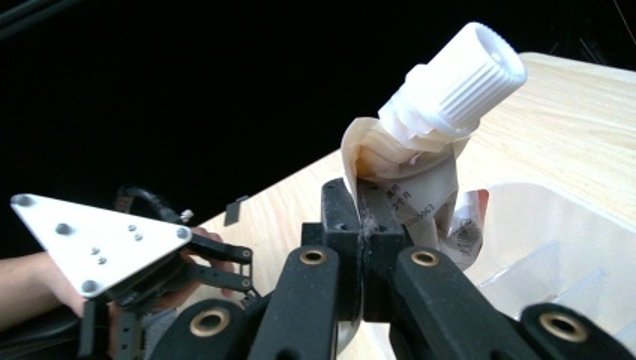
**Question:** Is the tray @ (x=554, y=248) further away from the camera than the white-capped spout pouch @ (x=419, y=176)?
**Answer:** yes

**Question:** Work out how far pixel (x=546, y=128) is from the camera's viewpoint. Reply in plain English.
**Answer:** Close to 36.1 cm.

**Question:** How far are the tray @ (x=554, y=248) and the white-capped spout pouch @ (x=419, y=176) from each other? Reply in plain English.
**Answer:** Straight line: 15.0 cm.

**Question:** Of the two, pixel (x=359, y=96) and pixel (x=387, y=290), which one is farther back? Reply in plain English.
**Answer:** Pixel (x=359, y=96) is the more distant one.

